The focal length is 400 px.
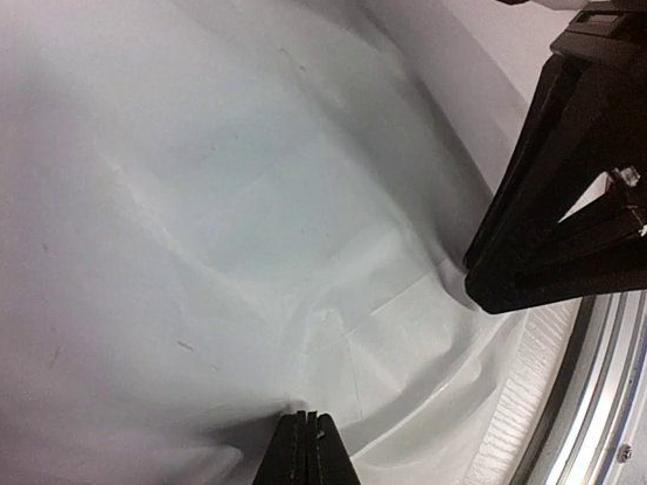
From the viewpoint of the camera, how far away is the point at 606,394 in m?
0.16

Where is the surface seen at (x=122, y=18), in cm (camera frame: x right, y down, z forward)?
(-5.7, -6.4, 9.1)

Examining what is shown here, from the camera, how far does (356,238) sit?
0.375ft

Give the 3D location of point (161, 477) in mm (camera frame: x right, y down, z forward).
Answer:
(-42, 62, 86)

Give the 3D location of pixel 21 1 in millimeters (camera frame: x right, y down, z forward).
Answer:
(-88, -70, 77)

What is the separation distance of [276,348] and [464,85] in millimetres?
122

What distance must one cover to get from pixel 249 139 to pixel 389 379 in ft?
0.27

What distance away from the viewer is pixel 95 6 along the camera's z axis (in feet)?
0.29

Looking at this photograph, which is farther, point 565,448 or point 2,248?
point 565,448

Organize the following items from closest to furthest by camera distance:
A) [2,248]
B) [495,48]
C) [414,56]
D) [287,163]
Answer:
[2,248] → [287,163] → [414,56] → [495,48]

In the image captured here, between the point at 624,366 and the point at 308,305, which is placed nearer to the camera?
the point at 308,305

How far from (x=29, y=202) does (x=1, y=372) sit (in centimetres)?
4.3

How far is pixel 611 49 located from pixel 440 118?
0.07 m

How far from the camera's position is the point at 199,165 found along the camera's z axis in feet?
0.32

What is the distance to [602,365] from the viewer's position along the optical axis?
0.16 meters

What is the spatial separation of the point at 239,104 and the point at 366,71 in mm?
47

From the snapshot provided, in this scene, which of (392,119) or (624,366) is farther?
(624,366)

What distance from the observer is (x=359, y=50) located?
0.406ft

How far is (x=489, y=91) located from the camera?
15.2cm

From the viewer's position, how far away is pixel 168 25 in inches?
3.81

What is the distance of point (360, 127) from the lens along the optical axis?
120 millimetres

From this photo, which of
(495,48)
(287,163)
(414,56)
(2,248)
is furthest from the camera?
(495,48)

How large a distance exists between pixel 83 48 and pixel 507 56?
0.18 meters
